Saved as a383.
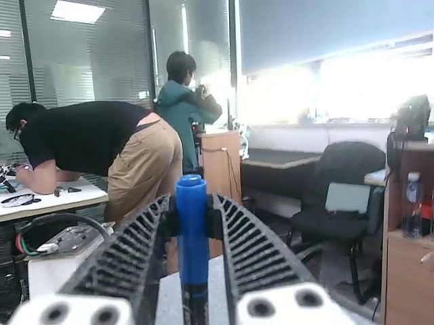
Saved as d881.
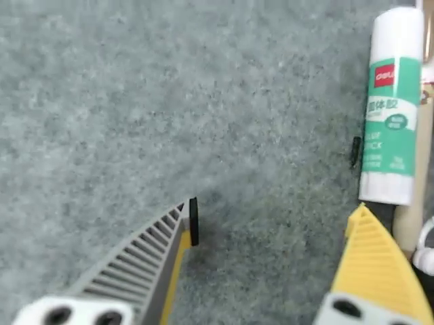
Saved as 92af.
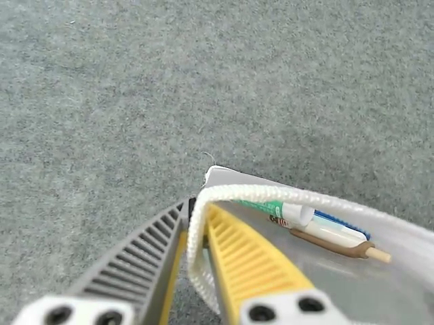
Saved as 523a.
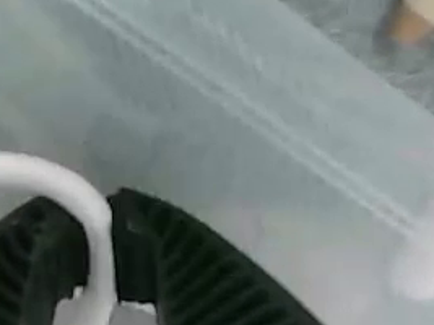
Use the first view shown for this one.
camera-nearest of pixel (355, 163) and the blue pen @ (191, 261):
The blue pen @ (191, 261).
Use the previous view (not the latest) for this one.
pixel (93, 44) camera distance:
1 foot.
